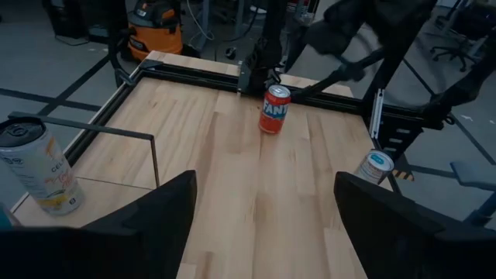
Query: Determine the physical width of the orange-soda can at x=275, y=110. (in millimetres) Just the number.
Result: 63
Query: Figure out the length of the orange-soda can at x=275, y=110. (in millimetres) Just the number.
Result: 127
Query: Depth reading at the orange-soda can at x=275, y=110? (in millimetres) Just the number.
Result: 630
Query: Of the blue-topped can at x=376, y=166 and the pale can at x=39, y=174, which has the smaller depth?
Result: pale can
